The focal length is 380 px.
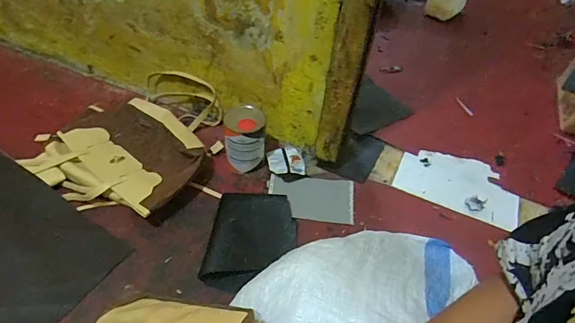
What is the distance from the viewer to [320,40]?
2.728 feet

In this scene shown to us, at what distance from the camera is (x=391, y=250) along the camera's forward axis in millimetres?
720

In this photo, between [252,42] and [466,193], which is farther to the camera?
[466,193]

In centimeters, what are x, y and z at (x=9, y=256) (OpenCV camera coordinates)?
(-55.3, 18.8, 76.4)

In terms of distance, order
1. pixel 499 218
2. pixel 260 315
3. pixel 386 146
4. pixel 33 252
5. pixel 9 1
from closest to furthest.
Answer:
pixel 260 315 < pixel 33 252 < pixel 499 218 < pixel 386 146 < pixel 9 1

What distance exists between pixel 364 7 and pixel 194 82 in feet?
1.826

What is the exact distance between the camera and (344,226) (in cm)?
88.6

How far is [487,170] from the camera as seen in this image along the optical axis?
107.4 centimetres

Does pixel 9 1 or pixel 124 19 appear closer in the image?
pixel 124 19

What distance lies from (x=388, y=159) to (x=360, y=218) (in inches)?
9.47

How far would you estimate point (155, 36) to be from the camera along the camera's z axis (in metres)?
1.027

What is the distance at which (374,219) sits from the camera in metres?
0.911

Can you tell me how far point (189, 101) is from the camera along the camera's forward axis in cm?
111.7

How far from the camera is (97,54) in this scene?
3.912 ft

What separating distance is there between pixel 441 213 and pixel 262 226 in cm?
45.0

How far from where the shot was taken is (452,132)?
51.18 inches

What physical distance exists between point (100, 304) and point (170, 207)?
25.0cm

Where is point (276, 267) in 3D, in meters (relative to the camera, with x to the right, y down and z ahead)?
(-0.018, 0.167, 0.604)

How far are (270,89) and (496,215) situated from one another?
0.645m

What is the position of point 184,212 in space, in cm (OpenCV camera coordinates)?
(-23.8, 11.8, 88.7)

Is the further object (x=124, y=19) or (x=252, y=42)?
(x=124, y=19)

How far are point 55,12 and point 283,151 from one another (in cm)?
82.9

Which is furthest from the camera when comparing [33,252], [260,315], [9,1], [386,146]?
[9,1]
